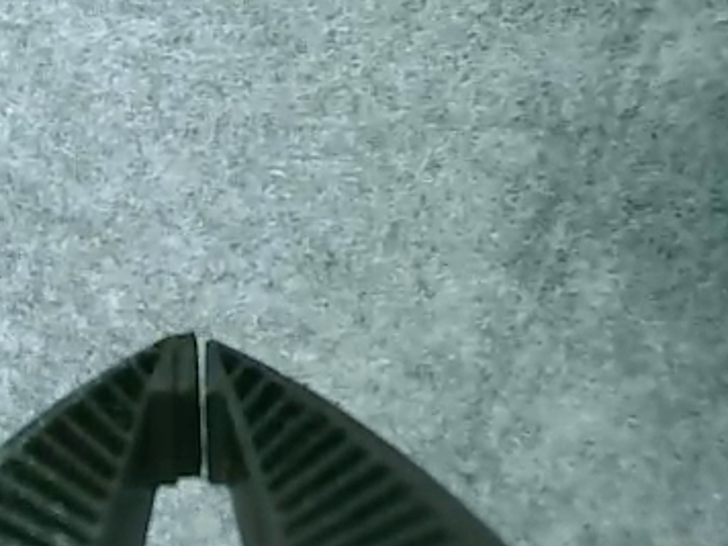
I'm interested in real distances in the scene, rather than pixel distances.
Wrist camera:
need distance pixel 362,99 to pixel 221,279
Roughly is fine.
About 6 centimeters.
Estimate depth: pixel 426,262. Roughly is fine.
I'd say 23 centimeters.
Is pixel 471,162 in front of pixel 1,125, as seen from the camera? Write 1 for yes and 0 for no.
1
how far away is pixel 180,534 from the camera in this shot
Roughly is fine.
Estimated at 25 centimeters.
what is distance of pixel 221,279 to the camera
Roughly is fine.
The camera is 24 centimeters from pixel 221,279.
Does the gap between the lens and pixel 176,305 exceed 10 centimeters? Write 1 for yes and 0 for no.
1
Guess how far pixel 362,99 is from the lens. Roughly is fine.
About 23 centimeters from the camera.
